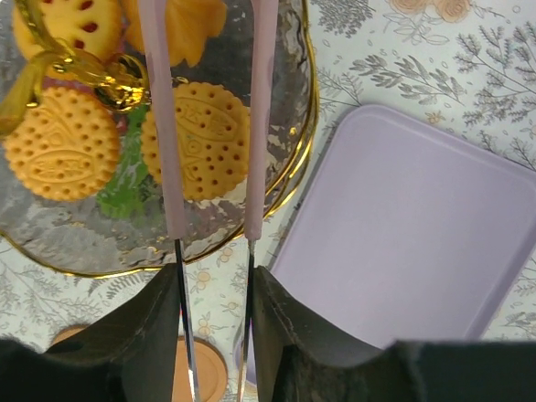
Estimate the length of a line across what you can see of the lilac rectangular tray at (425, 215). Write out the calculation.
Physical size ≈ 22.4 cm
Opposite edges: (306, 192), (511, 284)
Size in pixels = √((511 - 306)² + (284 - 192)²) = 225 px
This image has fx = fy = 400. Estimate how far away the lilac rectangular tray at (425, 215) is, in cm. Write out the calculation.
Depth = focal length × physical size / size in pixels = 400 × 22.4 / 225 = 39.8 cm
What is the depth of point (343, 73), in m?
0.37
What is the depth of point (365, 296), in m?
0.40
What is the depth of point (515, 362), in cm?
3.3
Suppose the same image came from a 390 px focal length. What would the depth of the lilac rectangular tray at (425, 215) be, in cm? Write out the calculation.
Depth = focal length × physical size / size in pixels = 390 × 22.4 / 225 = 38.8 cm
